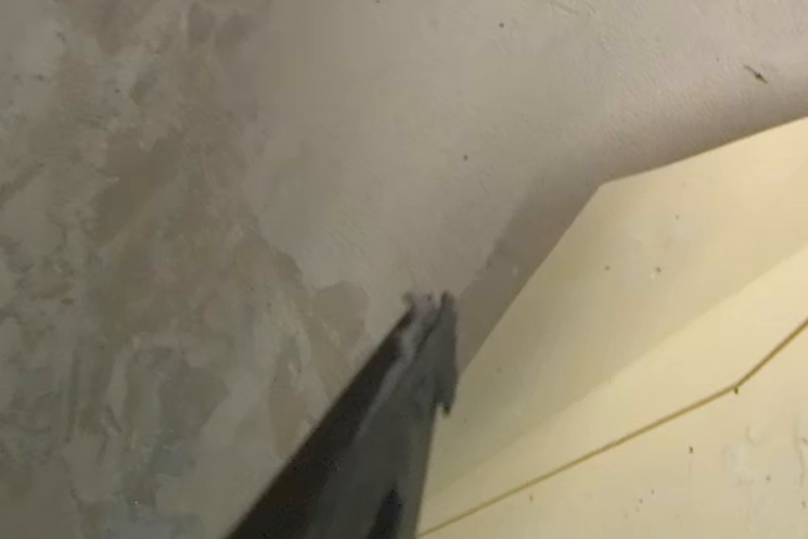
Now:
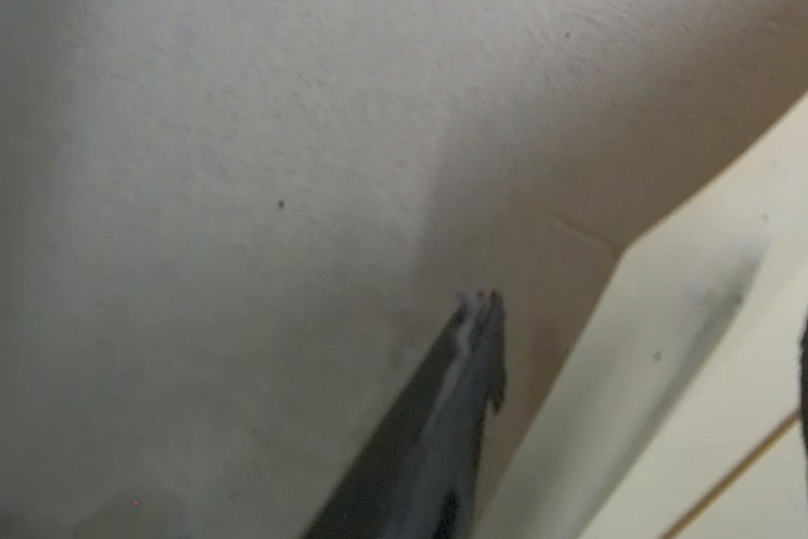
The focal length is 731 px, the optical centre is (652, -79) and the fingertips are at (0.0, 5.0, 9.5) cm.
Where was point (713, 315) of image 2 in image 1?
[647, 268]
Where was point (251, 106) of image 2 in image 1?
[469, 103]
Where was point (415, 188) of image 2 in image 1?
[527, 173]
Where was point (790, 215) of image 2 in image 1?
[693, 227]
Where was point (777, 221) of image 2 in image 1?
[683, 226]
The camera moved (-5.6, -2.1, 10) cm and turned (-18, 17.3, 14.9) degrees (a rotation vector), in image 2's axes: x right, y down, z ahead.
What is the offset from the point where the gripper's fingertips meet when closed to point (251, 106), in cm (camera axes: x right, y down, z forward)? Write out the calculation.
In image 1: (469, 103)
Lens distortion: small, but non-square pixels can throw off triangulation
Depth: about 11.3 cm
Right of the camera: about -6.2 cm
Down from the camera: about 2.7 cm
Offset = (right, down, depth) - fingertips = (-6.2, 2.7, 11.3) - (0.0, 5.0, 9.5) = (-6.2, -2.3, 1.8) cm
Would the fingertips close on that exact spot? no
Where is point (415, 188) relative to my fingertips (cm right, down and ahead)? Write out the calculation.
In image 1: (527, 173)
Lens distortion: small
With the camera's turn undone = (527, 173) rotated by (18, -17.3, -14.9) degrees = (341, -1)
Disparity in y = -1 - 188 = -189 px
Pixels from centre = -1 - (-79) = 78 px
Depth = (focal length * move down - pixels from centre * move ahead) / disparity = (731 * (-2.1) - 78 * 10) / (-189) = (-1535.1 - 780) / (-189) = -2315.1 / (-189) = 12.2 cm
Right of the camera: about -4.0 cm
Down from the camera: about 4.2 cm
Offset = (right, down, depth) - fingertips = (-4.0, 4.2, 12.2) - (0.0, 5.0, 9.5) = (-4.0, -0.8, 2.7) cm
Would the fingertips close on that exact spot? no
